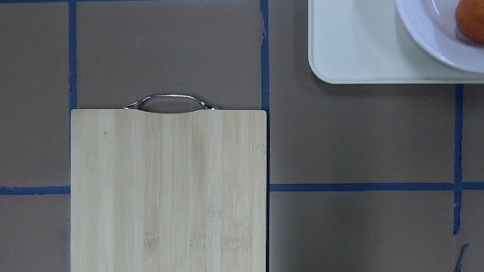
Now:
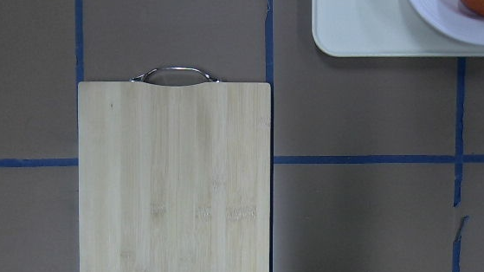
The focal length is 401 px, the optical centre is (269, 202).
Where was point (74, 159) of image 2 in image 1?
[66, 187]
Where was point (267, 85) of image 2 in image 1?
[263, 112]
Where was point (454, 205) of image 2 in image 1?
[454, 233]
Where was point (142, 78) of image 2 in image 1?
[136, 105]
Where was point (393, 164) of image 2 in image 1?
[391, 191]
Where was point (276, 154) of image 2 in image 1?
[273, 182]
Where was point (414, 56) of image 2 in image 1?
[411, 83]
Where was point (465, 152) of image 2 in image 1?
[464, 180]
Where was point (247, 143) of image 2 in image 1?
[242, 171]
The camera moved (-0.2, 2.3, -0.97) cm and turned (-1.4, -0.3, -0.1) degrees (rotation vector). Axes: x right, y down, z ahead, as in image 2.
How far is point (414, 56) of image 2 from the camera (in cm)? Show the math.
Same point in image 1: (411, 83)
Lens distortion: small
Without the rotation = (411, 83) rotated by (1.4, 0.3, 0.1) degrees = (415, 72)
Parallax in y = 72 - 56 = 16 px
Pixels from centre = 72 - 202 = -130 px
Depth = (focal length × move down - pixels from centre × move ahead) / parallax = (401 × 2.3 - (-130) × (-0.97)) / 16 = (922.3 - 126.1) / 16 = 796.2 / 16 = 49.8 cm
